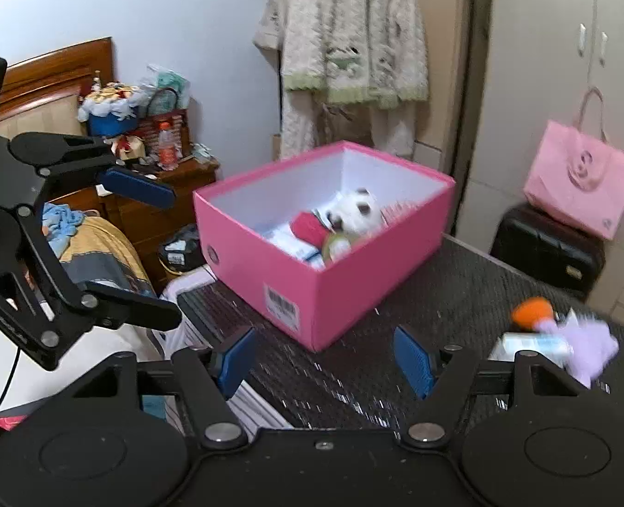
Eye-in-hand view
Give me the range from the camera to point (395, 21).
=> 99 cm
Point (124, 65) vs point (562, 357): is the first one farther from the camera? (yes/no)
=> yes
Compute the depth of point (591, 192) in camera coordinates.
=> 71 cm
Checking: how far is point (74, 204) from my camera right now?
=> 104 cm
